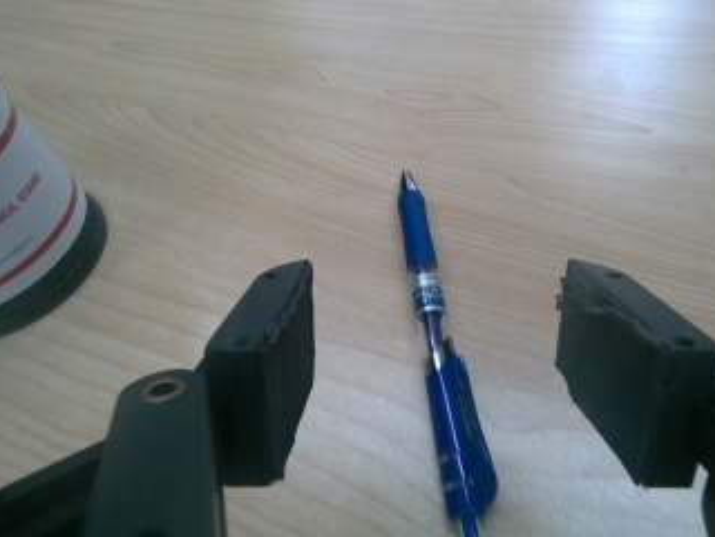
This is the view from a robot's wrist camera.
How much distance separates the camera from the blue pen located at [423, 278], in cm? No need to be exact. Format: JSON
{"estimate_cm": 18}

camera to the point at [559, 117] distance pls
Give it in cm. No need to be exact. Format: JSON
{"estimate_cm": 23}

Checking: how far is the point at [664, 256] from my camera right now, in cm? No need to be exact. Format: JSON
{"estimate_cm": 18}

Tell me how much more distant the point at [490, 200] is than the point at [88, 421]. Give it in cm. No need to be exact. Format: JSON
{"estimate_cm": 3}

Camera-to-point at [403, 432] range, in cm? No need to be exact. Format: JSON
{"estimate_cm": 16}

